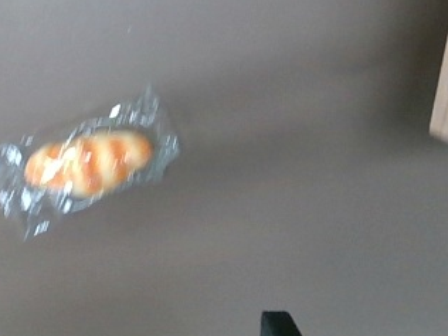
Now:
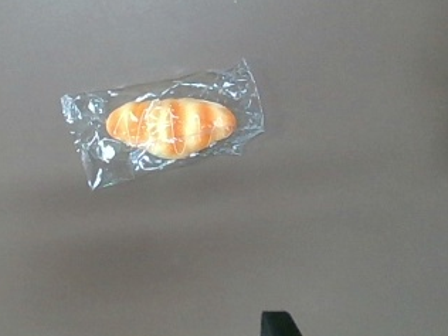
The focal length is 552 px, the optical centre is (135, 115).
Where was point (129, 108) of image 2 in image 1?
[44, 152]
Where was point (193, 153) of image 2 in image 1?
[113, 188]
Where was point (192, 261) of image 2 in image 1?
[135, 286]
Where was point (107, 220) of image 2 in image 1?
[44, 263]
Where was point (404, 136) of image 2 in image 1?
[320, 132]
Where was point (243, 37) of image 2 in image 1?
[141, 65]
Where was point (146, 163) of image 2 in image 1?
[69, 206]
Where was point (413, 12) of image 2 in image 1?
[307, 8]
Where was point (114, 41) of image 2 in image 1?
[13, 92]
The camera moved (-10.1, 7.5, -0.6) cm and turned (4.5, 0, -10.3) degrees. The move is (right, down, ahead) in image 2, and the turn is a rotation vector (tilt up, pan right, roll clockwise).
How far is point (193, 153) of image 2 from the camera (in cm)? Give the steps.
In image 1: (113, 188)
Lens distortion: small
With the camera's turn undone = (113, 188) rotated by (-4.5, 0, 10.3) degrees = (96, 227)
Disparity in x = 96 - 193 = -97 px
Pixels from centre = 96 - 135 = -39 px
Depth = (focal length * move right - pixels from centre * move ahead) / disparity = (552 * (-10.1) - (-39) * (-0.6)) / (-97) = (-5575.2 - 23.4) / (-97) = -5598.6 / (-97) = 57.7 cm
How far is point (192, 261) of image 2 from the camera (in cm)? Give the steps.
In image 1: (135, 286)
Lens distortion: small
With the camera's turn undone = (135, 286) rotated by (-4.5, 0, 10.3) degrees = (100, 332)
Disparity in x = 100 - 192 = -92 px
Pixels from centre = 100 - 135 = -35 px
Depth = (focal length * move right - pixels from centre * move ahead) / disparity = (552 * (-10.1) - (-35) * (-0.6)) / (-92) = (-5575.2 - 21) / (-92) = -5596.2 / (-92) = 60.8 cm
